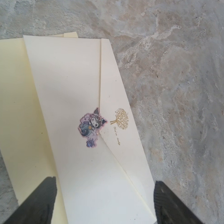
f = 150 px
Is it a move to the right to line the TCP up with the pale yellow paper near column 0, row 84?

no

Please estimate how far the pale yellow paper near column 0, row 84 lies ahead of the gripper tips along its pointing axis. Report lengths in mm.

71 mm

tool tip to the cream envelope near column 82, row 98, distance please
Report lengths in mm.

98 mm

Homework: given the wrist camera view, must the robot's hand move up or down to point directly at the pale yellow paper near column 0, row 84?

up

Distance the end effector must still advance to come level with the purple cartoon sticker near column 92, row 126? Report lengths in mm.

79 mm

